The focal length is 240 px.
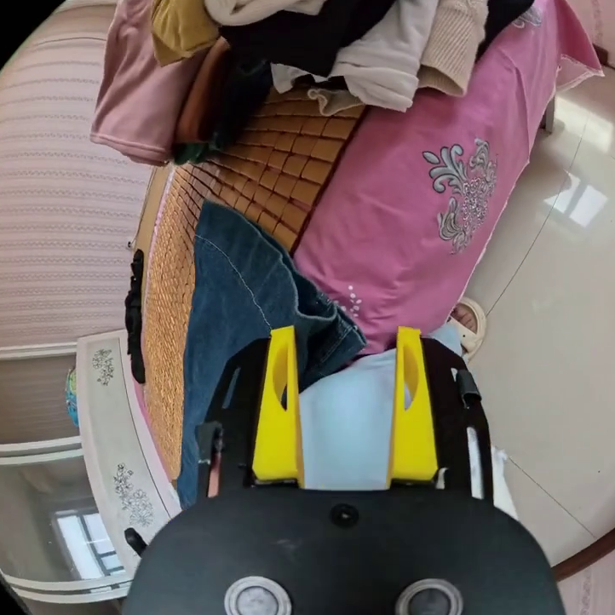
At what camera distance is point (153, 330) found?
0.951m

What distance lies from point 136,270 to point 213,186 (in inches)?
49.39

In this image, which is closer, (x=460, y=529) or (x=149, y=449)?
(x=460, y=529)

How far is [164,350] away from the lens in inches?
31.39

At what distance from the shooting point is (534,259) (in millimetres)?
482

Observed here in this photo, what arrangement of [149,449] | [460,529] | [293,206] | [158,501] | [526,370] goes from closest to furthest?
1. [460,529]
2. [293,206]
3. [526,370]
4. [158,501]
5. [149,449]

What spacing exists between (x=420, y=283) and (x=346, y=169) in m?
0.154

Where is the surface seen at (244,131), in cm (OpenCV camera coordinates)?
(-13.3, -34.0, 39.1)

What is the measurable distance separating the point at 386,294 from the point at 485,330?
22.11 inches

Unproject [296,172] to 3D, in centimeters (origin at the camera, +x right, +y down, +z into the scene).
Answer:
(-1.7, -16.6, 27.2)

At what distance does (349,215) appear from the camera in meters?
0.222

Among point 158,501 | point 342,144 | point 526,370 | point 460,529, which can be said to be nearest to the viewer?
point 460,529

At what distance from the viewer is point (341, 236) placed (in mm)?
229

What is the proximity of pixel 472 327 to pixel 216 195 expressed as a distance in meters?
0.730

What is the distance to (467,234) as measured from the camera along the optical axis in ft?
0.887

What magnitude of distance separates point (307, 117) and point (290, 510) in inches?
14.53

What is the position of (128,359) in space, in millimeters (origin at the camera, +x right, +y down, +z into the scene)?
(-1777, 454, 1962)

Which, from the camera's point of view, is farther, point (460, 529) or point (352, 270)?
point (352, 270)

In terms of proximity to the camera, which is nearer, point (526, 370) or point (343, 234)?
point (343, 234)

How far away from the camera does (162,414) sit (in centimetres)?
97.0

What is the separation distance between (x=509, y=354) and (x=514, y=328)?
8.0 centimetres

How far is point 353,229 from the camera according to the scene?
0.732 feet

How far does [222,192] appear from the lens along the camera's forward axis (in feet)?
1.394
